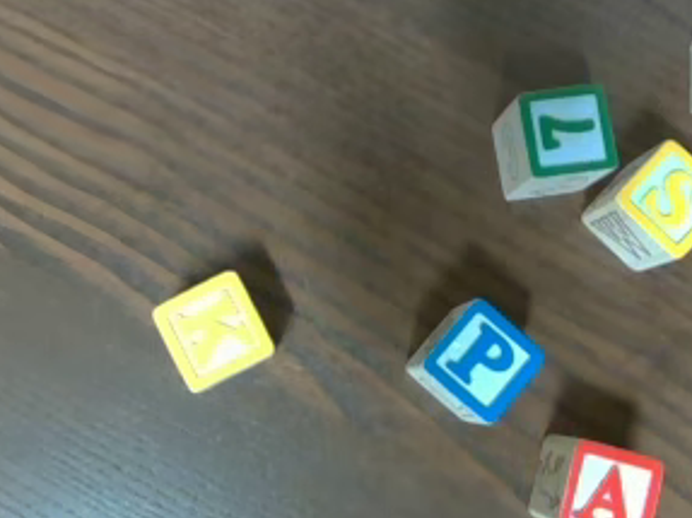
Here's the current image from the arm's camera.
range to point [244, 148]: 28.7 cm.
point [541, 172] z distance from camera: 26.6 cm.
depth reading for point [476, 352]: 25.3 cm.
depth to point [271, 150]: 28.8 cm.
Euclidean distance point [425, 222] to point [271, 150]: 6.2 cm.
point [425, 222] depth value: 29.0 cm.
